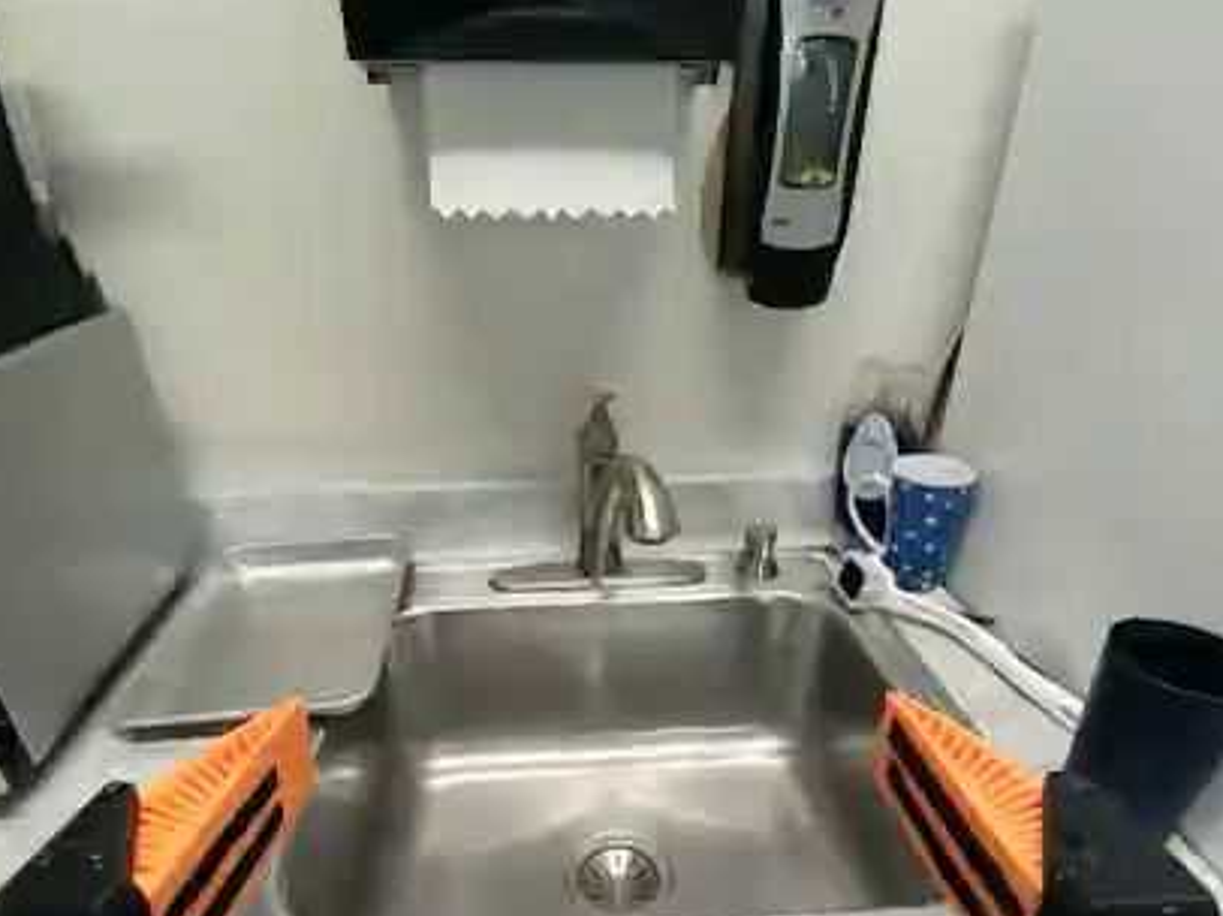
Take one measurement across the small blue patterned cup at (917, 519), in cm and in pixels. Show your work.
Physical size ~ 8.2 cm
Edges: (887, 511), (962, 533)
Apparent size = sqrt((962 - 887)**2 + (533 - 511)**2) = 78 px
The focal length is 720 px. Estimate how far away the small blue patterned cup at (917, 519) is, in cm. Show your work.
Depth = focal length * physical size / apparent size = 720 * 8.2 / 78 = 75.7 cm
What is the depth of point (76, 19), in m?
0.648
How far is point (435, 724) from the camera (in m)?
0.857
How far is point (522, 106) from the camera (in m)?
0.559
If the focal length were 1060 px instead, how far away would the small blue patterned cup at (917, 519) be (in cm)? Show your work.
Depth = focal length * physical size / apparent size = 1060 * 8.2 / 78 = 111.4 cm
